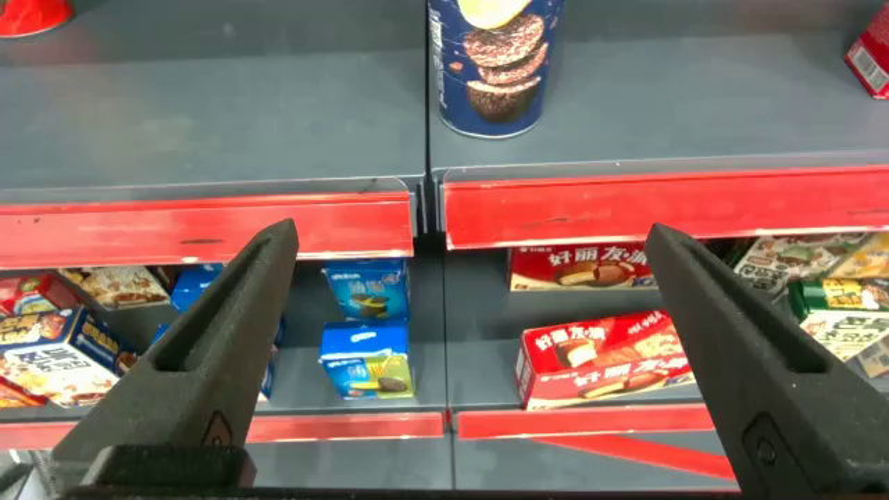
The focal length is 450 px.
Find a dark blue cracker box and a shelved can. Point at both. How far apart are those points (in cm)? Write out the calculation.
Dark blue cracker box: pixel (368, 282), depth ≈ 57.0 cm
Shelved can: pixel (492, 34), depth ≈ 24.1 cm
Gap across the image ≈ 19.8 cm
Depth gap = 57.0 - 24.1 = 32.9 cm
Total distance = sqrt(gap across the image^2 + depth gap^2) = sqrt(19.8^2 + 32.9^2) = 38.4 cm
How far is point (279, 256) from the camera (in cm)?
10.9
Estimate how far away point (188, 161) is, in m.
0.281
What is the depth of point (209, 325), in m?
0.087
